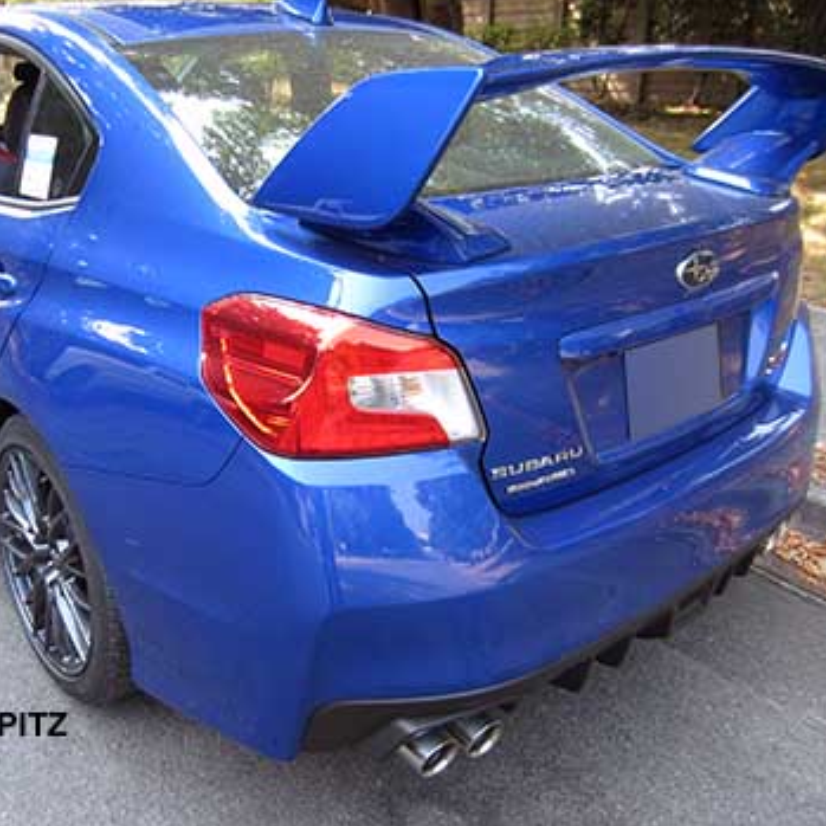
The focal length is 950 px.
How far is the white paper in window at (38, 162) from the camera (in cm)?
240.6
